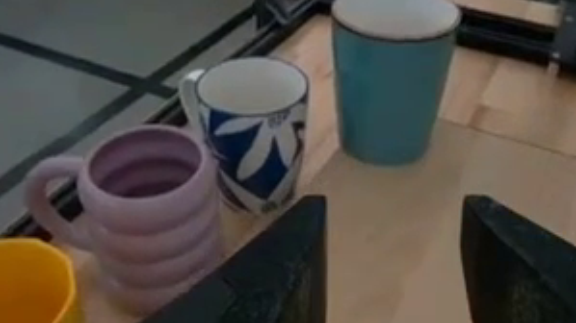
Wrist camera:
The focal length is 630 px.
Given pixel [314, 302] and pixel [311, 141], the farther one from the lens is pixel [311, 141].
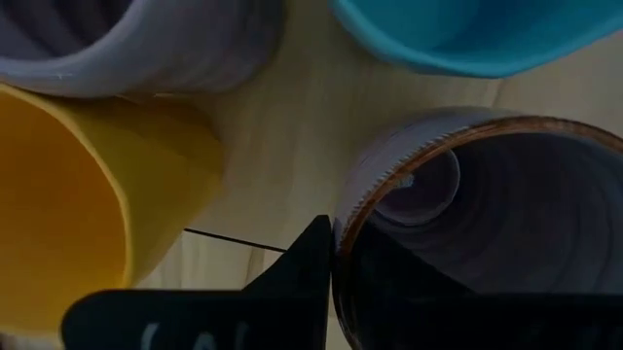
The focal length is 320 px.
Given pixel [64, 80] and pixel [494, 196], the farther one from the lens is pixel [494, 196].
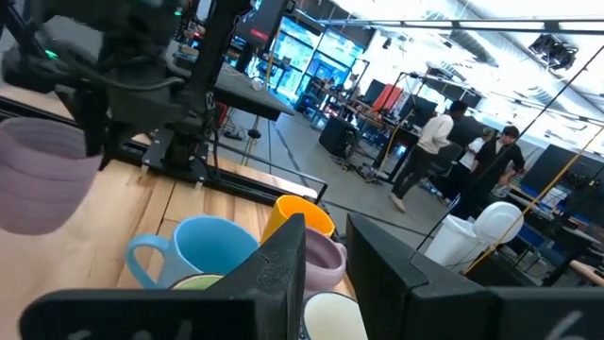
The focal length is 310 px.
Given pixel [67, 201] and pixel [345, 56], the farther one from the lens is pixel [345, 56].
